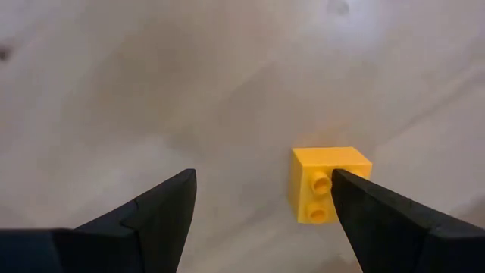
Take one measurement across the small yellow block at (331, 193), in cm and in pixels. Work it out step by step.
Real span ≈ 3.6 cm
Edge pixels: (331, 147), (331, 222)
Span in pixels = 222 − 147 = 75 px
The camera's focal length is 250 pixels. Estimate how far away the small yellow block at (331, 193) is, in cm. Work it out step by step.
Depth = focal length × real span / span in pixels = 250 × 3.6 / 75 = 12.0 cm
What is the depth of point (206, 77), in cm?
11.0
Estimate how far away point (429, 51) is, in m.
0.112
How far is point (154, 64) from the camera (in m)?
0.107
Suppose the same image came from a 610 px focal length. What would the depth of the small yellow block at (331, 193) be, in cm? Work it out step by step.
Depth = focal length × real span / span in pixels = 610 × 3.6 / 75 = 29.3 cm
